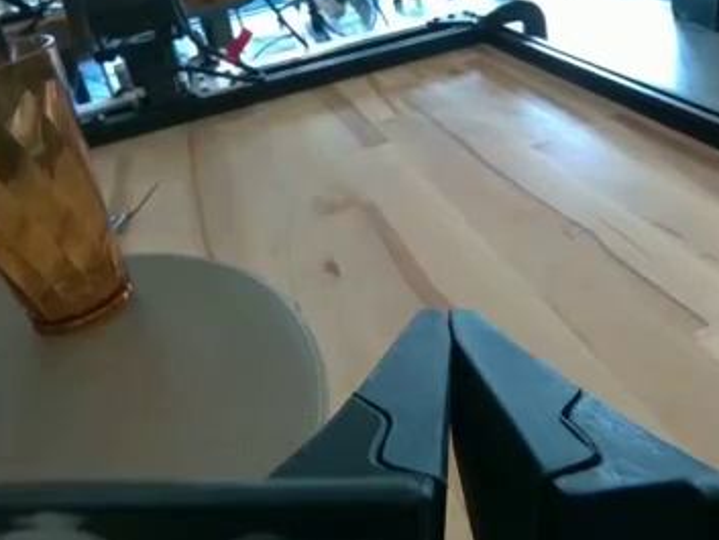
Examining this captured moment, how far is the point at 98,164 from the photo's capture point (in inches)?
25.96

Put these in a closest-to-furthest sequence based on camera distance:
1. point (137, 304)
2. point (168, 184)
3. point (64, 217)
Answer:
point (64, 217)
point (137, 304)
point (168, 184)

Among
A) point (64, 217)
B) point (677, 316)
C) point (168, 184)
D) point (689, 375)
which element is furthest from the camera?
point (168, 184)

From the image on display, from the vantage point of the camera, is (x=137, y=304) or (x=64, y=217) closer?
(x=64, y=217)

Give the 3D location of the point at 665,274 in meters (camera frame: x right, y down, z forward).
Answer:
(0.161, 0.002, 0.342)

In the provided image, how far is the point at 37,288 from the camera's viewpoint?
38.5 centimetres

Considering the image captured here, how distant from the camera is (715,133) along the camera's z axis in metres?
0.44

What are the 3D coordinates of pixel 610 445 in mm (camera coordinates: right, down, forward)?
(24, 17, 64)

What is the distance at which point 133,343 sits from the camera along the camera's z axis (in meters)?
0.39

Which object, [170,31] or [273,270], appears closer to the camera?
[273,270]

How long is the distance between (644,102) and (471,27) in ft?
0.98

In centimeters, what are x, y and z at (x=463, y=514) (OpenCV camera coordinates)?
(3.9, 9.1, 25.1)

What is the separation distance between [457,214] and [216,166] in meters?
0.25

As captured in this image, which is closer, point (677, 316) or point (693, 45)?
point (677, 316)

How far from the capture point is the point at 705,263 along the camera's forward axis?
34.1cm

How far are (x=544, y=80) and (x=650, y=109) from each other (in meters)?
0.14

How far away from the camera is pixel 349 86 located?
71.3 centimetres

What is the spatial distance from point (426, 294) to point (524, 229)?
0.271 ft

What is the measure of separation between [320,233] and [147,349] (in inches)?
5.33

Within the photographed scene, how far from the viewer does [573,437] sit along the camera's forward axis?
0.07m

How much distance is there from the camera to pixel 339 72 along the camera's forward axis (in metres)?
0.74

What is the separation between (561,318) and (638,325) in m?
0.04

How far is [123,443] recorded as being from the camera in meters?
0.32
